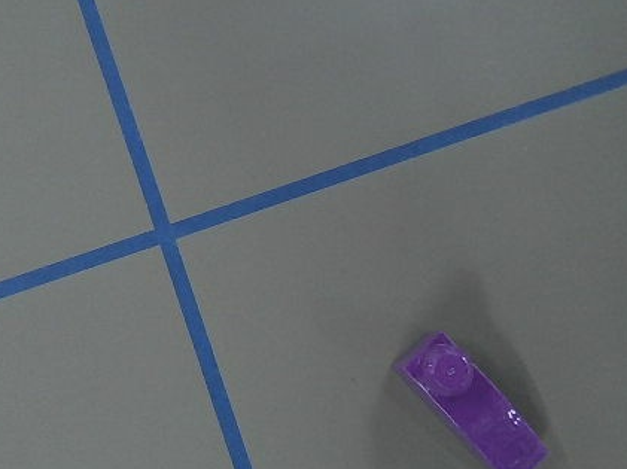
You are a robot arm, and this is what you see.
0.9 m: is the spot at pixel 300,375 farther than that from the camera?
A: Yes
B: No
B: No
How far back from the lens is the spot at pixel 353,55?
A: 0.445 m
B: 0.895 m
A: 0.445 m
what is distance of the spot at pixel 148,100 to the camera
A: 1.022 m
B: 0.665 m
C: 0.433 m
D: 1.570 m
C: 0.433 m
